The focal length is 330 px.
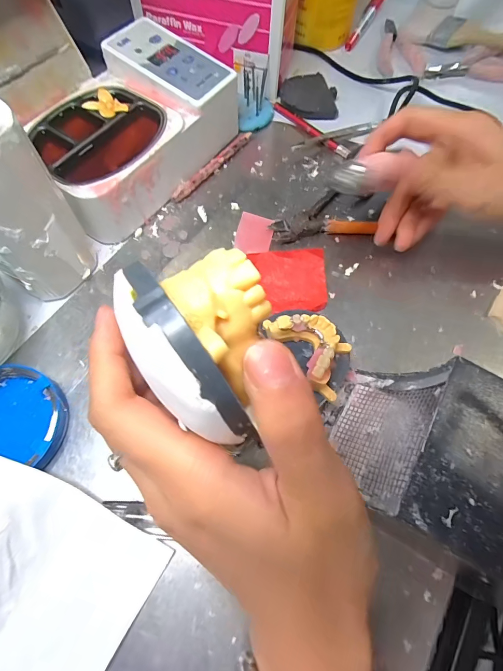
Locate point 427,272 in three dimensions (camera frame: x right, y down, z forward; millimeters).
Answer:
(151, -54, 287)

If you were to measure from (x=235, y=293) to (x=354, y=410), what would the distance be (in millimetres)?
161

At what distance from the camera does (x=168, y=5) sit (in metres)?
0.320

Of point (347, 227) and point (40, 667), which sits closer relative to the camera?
point (40, 667)

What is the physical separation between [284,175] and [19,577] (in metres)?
0.366

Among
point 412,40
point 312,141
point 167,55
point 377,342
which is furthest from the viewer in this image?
point 412,40

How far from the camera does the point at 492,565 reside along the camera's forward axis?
0.130 m

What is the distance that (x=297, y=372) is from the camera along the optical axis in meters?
0.102

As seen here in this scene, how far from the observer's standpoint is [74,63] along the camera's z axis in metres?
0.301

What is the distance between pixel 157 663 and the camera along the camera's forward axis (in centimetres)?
17.9

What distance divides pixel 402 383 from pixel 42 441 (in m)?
0.230

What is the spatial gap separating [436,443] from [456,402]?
23 mm

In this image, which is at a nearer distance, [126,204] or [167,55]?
[126,204]

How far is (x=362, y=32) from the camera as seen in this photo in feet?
1.398

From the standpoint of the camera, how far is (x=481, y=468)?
0.145 meters

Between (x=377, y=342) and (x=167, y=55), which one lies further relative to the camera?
(x=167, y=55)

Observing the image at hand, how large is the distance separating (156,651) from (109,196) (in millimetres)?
289

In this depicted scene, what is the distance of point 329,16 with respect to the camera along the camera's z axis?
38.5 centimetres

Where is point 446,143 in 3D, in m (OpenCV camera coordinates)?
(0.134, -0.132, 0.231)

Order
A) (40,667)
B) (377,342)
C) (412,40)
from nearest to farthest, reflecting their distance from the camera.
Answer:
(40,667), (377,342), (412,40)

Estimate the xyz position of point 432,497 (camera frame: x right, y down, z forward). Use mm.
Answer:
(75, 67, 139)

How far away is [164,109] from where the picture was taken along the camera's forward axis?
0.927 ft

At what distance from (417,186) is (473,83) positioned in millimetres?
307
